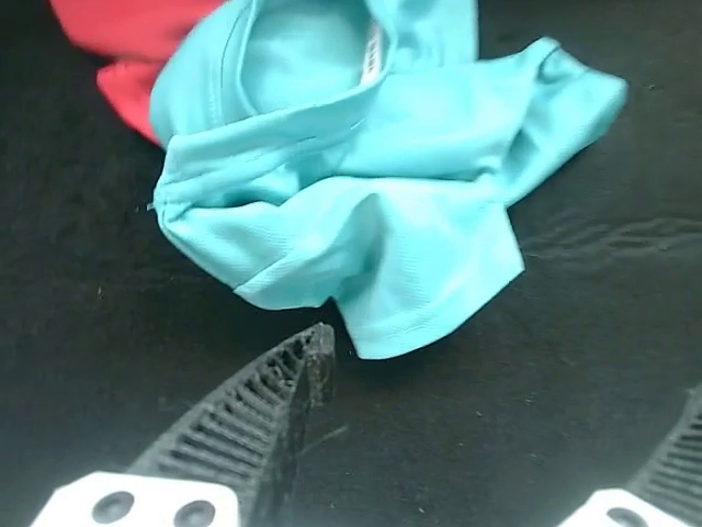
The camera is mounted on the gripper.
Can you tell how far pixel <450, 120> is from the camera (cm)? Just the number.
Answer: 22.3
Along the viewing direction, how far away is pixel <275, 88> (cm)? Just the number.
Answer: 20.5
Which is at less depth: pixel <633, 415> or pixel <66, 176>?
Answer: pixel <633, 415>
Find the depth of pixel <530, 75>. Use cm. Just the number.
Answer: 23.6
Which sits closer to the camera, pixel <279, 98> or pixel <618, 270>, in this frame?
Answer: pixel <279, 98>
